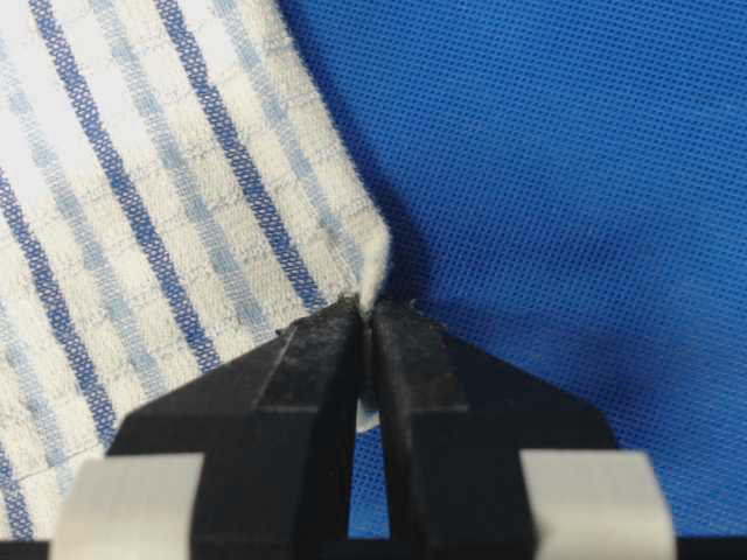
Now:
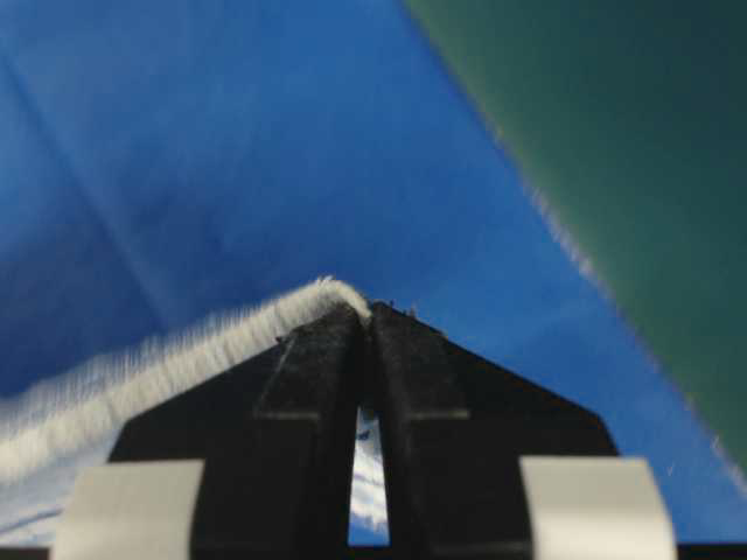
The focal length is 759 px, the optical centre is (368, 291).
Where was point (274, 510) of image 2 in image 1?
on the gripper
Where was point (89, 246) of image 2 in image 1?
out of view
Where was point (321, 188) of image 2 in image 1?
out of view
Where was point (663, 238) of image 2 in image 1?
out of view
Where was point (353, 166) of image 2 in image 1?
out of view
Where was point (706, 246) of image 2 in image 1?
out of view
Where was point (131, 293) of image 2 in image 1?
out of view
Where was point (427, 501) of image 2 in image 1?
on the gripper
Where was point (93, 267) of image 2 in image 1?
out of view
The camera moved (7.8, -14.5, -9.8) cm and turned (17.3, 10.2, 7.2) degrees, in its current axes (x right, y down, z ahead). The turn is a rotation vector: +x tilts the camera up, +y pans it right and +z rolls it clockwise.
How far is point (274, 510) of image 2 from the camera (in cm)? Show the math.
Match in image 1: it moves with the camera, so can't triangulate
Estimated depth ~ 7.7 cm
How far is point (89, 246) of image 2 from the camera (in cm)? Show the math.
Match in image 1: out of view, so can't triangulate
Estimated depth ~ 32.4 cm
